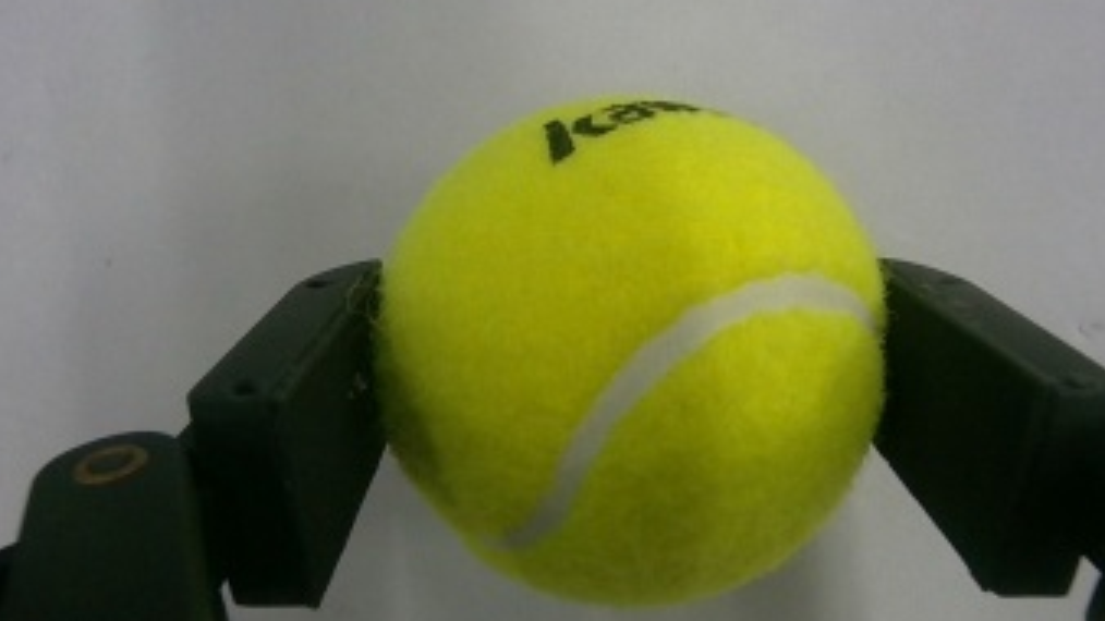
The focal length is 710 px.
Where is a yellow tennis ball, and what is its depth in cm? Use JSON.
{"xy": [629, 315], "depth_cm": 6.1}
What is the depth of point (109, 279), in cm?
13.5
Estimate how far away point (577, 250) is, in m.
0.064
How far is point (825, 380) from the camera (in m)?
0.065
